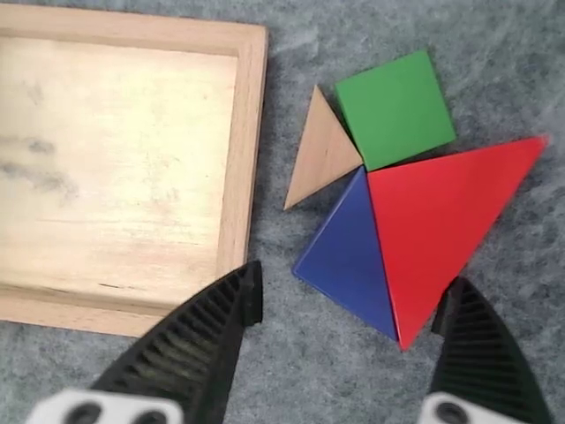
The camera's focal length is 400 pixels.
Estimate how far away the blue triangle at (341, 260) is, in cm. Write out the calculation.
Real size ≈ 3.3 cm
Endpoints: (293, 269), (380, 253)
Size in the image = sqrt((380 - 293)^2 + (269 - 253)^2) = 88 px
Distance from the camera = focal length * real size / size in the image = 400 * 3.3 / 88 = 15.0 cm
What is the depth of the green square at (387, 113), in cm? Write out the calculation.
Real size ≈ 3.5 cm
Endpoints: (350, 128), (440, 93)
Size in the image = sqrt((440 - 350)^2 + (128 - 93)^2) = 97 px
Distance from the camera = focal length * real size / size in the image = 400 * 3.5 / 97 = 14.4 cm
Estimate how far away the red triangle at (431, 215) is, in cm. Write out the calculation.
Real size ≈ 4.7 cm
Endpoints: (370, 173), (476, 246)
Size in the image = sqrt((476 - 370)^2 + (246 - 173)^2) = 129 px
Distance from the camera = focal length * real size / size in the image = 400 * 4.7 / 129 = 14.6 cm
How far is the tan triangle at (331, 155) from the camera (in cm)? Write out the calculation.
Real size ≈ 2.4 cm
Endpoints: (299, 147), (361, 163)
Size in the image = sqrt((361 - 299)^2 + (163 - 147)^2) = 64 px
Distance from the camera = focal length * real size / size in the image = 400 * 2.4 / 64 = 15.0 cm
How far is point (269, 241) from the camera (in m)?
0.16
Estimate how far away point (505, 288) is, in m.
0.15
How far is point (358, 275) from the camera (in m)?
0.15
